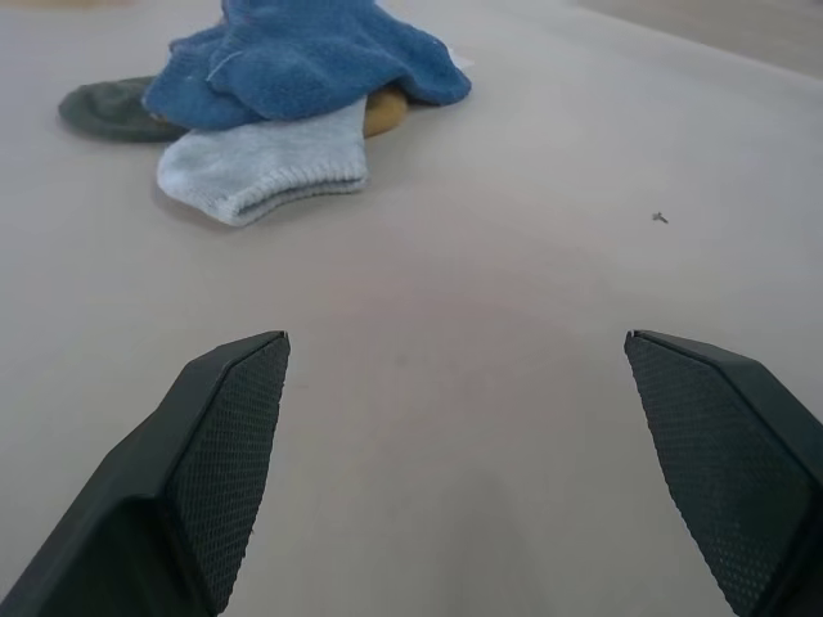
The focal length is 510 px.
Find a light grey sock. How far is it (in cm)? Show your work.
Position in the image: (264, 174)
Edge pixels: (161, 189), (364, 149)
Apparent size = √((364 − 161)² + (189 − 149)²) = 207 px
Actual size ≈ 9.4 cm
Depth = focal length × actual size ÷ apparent size = 510 × 9.4 ÷ 207 = 23.2 cm
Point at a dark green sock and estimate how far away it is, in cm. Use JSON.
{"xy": [111, 111], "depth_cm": 26.4}
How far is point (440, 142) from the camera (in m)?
0.28
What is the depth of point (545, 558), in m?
0.12
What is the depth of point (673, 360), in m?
0.09
